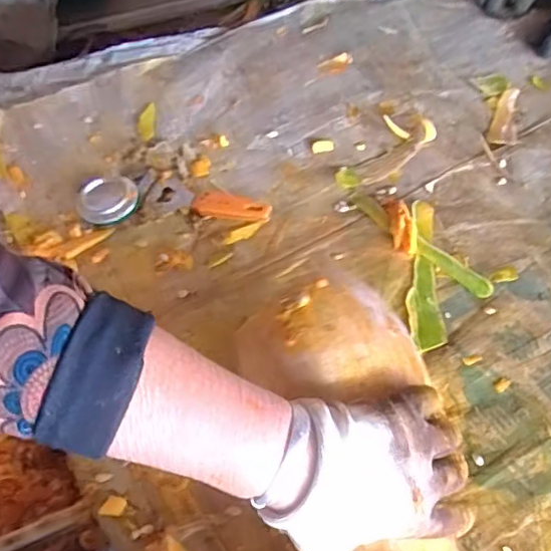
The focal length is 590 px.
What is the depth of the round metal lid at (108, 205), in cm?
61.5
